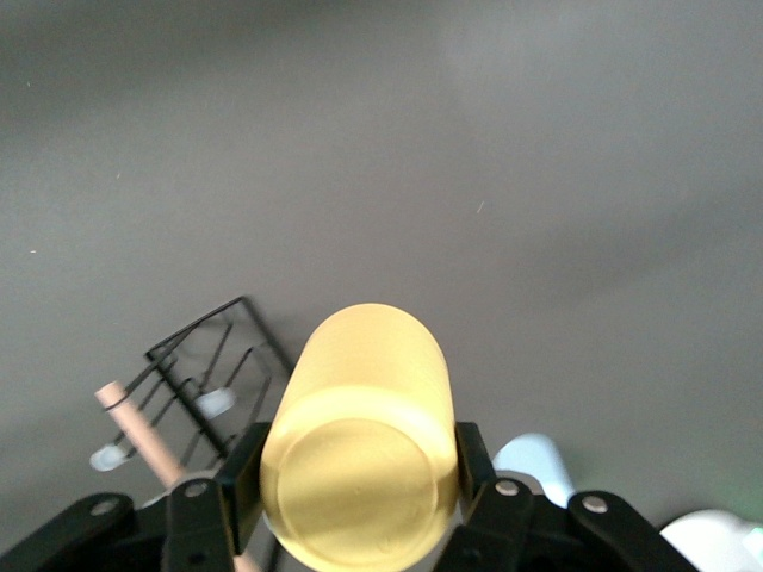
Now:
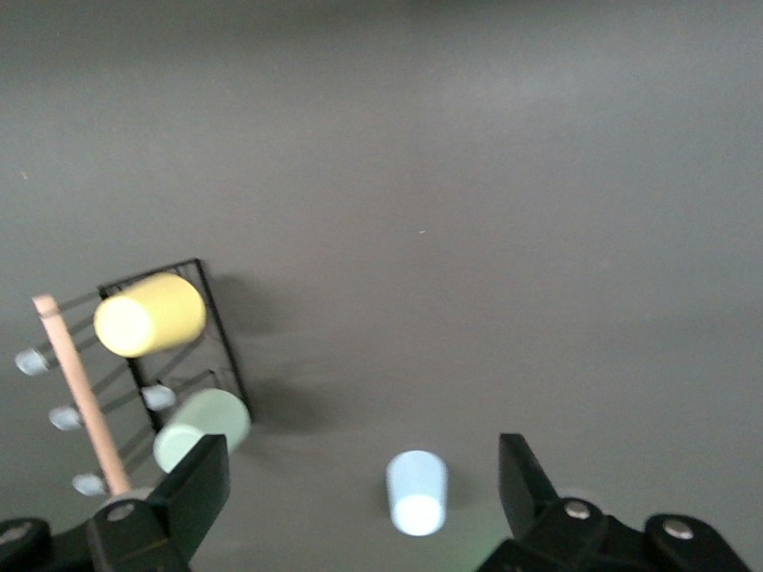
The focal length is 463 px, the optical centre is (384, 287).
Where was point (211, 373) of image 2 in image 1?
hidden
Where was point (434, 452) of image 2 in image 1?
[536, 435]
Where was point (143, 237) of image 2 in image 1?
[178, 286]
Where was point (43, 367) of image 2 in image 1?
[123, 458]
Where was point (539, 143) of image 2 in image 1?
[588, 80]
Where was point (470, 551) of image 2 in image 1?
hidden
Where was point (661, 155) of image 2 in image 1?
[724, 60]
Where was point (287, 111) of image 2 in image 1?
[305, 110]
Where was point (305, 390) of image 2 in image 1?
hidden
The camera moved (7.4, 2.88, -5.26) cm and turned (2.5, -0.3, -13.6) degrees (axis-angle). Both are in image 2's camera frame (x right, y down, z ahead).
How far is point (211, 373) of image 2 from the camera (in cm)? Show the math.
Same point in image 1: hidden, so can't triangulate
Depth by eye ≈ 59.9 cm
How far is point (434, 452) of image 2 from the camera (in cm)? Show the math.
Same point in image 1: (536, 435)
Lens distortion: small
With the camera's turn undone = (536, 435) rotated by (-2.5, 0.3, 13.6) degrees = (499, 490)
Disparity in x = 499 - 434 = 65 px
Pixels from centre = 499 - 384 = 115 px
Depth = (focal length × move right - pixels from centre × move ahead) / disparity = (463 × 7.4 - 115 × (-5.26)) / 65 = (3426.2 - (-604.9)) / 65 = 4031.1 / 65 = 62.0 cm
